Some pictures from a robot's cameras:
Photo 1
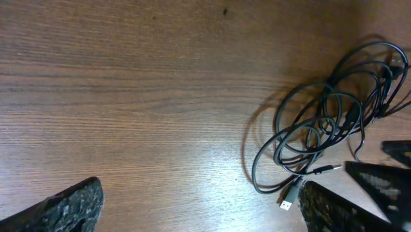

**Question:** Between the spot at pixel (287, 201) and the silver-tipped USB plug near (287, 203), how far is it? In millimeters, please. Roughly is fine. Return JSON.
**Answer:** {"answer_mm": 4}

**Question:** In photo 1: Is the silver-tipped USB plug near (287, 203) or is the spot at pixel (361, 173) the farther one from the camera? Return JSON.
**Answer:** {"answer": "silver-tipped USB plug near (287, 203)"}

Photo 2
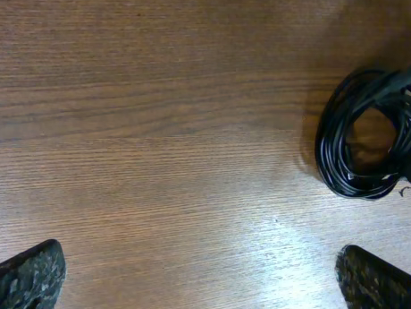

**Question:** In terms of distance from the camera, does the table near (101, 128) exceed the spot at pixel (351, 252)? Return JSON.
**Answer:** {"answer": true}

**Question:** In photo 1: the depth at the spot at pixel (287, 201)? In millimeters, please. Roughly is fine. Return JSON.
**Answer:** {"answer_mm": 289}

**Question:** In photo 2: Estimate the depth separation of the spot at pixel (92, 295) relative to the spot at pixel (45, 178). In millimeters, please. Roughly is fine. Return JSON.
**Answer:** {"answer_mm": 36}

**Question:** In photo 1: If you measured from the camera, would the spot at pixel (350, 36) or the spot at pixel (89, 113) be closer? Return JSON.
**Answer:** {"answer": "spot at pixel (89, 113)"}

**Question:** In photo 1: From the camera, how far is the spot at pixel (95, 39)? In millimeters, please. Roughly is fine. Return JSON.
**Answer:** {"answer_mm": 149}

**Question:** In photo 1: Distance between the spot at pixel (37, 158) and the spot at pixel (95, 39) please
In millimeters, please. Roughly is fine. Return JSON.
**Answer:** {"answer_mm": 106}

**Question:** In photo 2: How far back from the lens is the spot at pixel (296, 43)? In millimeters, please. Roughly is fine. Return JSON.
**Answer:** {"answer_mm": 203}

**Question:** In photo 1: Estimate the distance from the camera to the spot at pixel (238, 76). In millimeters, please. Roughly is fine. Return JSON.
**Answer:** {"answer_mm": 198}

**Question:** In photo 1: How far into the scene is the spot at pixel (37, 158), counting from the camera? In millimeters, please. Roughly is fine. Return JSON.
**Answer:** {"answer_mm": 165}

